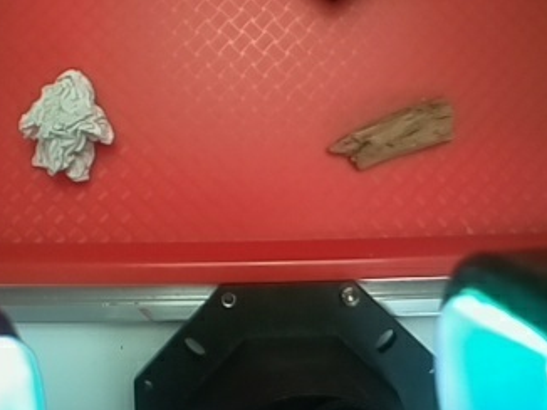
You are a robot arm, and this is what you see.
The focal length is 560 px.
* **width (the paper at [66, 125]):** 4 cm
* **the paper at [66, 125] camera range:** 25 cm
